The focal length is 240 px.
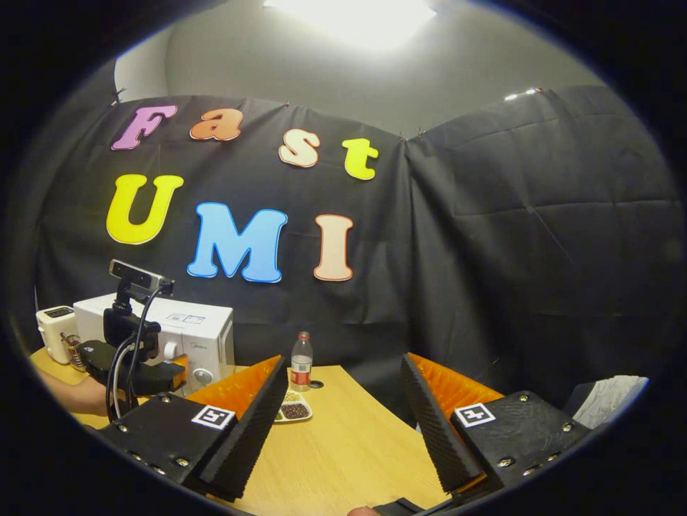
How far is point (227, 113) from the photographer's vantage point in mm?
762

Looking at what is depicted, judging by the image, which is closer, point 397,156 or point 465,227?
point 465,227

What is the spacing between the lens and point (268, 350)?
2.505 ft

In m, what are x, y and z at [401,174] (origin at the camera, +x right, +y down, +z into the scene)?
(0.301, -0.496, 1.101)

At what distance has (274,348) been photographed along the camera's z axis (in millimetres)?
775

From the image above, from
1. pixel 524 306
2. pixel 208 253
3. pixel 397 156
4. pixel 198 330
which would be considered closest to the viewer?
pixel 198 330

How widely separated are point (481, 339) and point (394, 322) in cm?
41.0

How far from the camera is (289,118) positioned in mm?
899

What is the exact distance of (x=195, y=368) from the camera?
14.11 inches

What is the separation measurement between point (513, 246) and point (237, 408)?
83.5cm

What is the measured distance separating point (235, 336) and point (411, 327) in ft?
2.42

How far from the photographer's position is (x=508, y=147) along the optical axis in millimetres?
623

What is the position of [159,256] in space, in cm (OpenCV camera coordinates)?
(-65.8, -0.9, 62.6)

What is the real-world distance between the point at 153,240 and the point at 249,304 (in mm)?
460

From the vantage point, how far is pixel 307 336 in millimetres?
637

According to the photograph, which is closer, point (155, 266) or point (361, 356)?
point (155, 266)

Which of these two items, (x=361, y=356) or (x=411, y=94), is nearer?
(x=361, y=356)

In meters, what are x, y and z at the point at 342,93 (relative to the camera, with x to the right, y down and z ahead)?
(-0.009, -1.374, 1.278)

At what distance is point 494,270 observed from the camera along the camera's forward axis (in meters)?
0.67

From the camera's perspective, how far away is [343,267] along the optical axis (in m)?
0.94

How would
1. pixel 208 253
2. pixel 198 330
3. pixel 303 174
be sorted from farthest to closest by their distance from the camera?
pixel 303 174 → pixel 208 253 → pixel 198 330

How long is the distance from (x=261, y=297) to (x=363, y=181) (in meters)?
0.74

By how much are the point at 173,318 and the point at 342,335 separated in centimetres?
65.2
